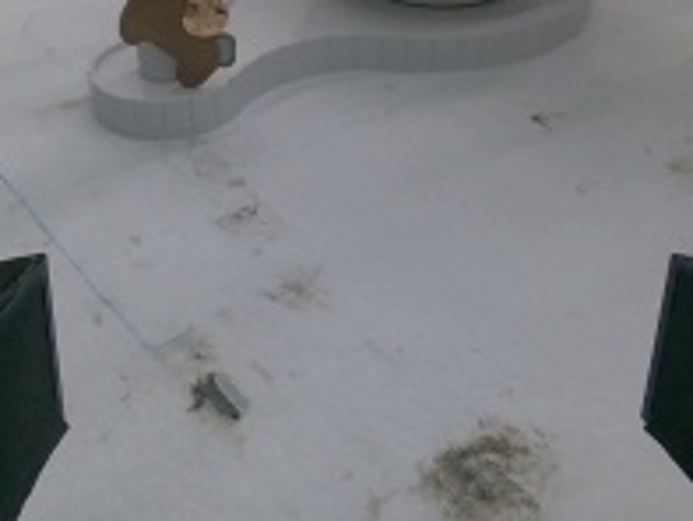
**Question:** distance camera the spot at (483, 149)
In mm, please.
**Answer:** approx. 276 mm

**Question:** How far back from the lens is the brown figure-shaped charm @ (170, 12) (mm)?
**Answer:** approx. 258 mm

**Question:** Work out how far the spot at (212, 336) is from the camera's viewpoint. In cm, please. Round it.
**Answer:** approx. 20 cm

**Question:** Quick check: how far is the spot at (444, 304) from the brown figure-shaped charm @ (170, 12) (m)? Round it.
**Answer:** approx. 0.14 m

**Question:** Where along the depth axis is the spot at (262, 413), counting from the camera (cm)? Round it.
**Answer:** approx. 18 cm

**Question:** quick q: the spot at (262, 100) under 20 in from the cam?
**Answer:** yes

